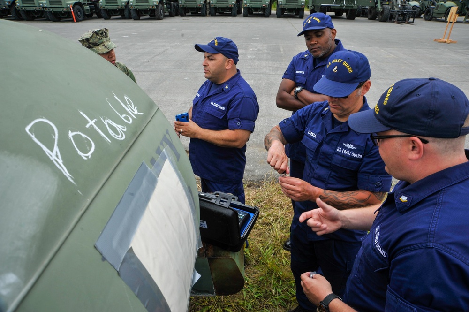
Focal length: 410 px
<question>What's the z-distance of the man in camouflage boonie hat at 103,48 from the camera? Tell me briefly.</question>
<answer>The man in camouflage boonie hat at 103,48 sits about 2.66 m away.</answer>
<question>Compute the depth difference, pixel 240,106 minus the blue ball cap at 343,73. Tell me briefly.</question>
<answer>Roughly 0.42 m farther from the camera.</answer>
<question>Verify: pixel 427,250 has smaller depth from the camera than the man with beard at 305,80.</question>
<answer>Yes.</answer>
